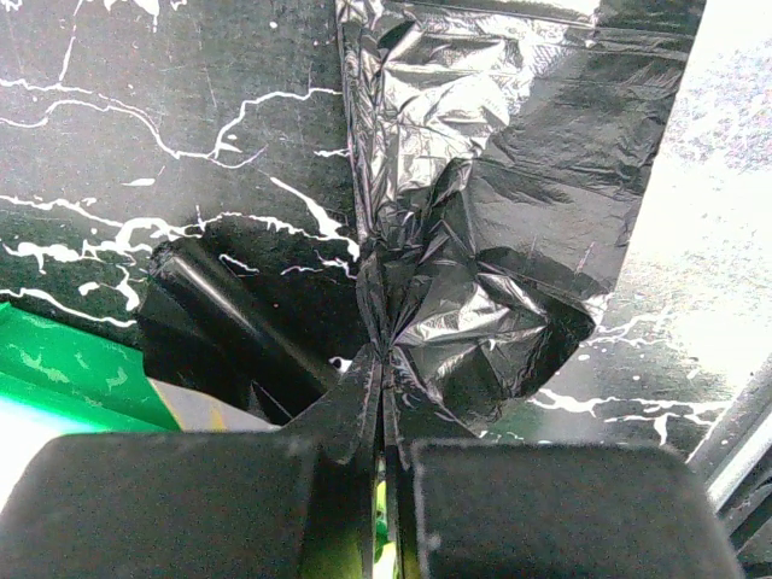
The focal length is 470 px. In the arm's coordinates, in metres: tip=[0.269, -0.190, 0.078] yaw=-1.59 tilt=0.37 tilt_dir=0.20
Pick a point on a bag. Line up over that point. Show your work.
Bag: at (483, 229)
Spot straight below the gripper: (391, 294)
Error right in the picture: about 0.035 m
Error up in the picture: about 0.020 m
Picture right, in the arm's axes = (cos(yaw), sin(yaw)) = (cos(-1.59), sin(-1.59)) = (-0.019, -1.000)
Picture up, in the arm's axes = (-sin(yaw), cos(yaw)) = (1.000, -0.019)
Move = error right * picture right + error up * picture up = 0.035 * (-0.019, -1.000) + 0.020 * (1.000, -0.019) = (0.019, -0.035) m
Target = tip + move = (0.269, -0.190) + (0.019, -0.035) = (0.288, -0.225) m
Distance to move = sqrt(0.019^2 + (-0.035)^2) = 0.040 m
Lined up to begin with (within 0.02 m)? 0.040 >= 0.02, so no
